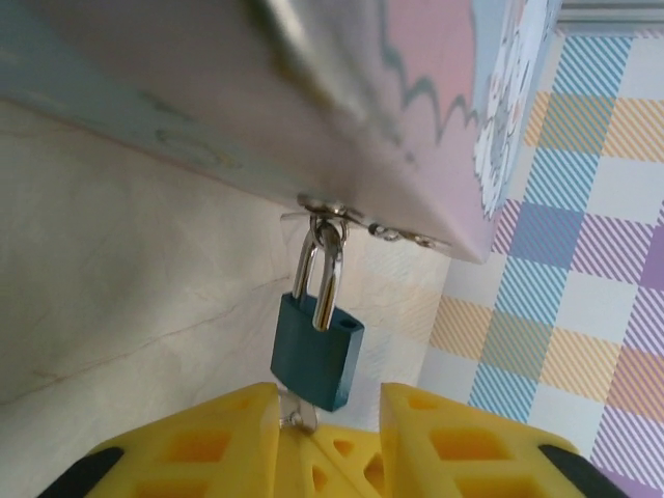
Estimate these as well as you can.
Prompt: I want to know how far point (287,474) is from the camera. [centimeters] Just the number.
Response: 8.9

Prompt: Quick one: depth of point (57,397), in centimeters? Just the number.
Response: 9.1

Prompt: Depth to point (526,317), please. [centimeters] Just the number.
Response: 63.1

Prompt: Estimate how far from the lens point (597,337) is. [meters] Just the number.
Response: 0.592

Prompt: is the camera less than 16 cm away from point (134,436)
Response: Yes

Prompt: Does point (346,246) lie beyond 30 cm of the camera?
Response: No

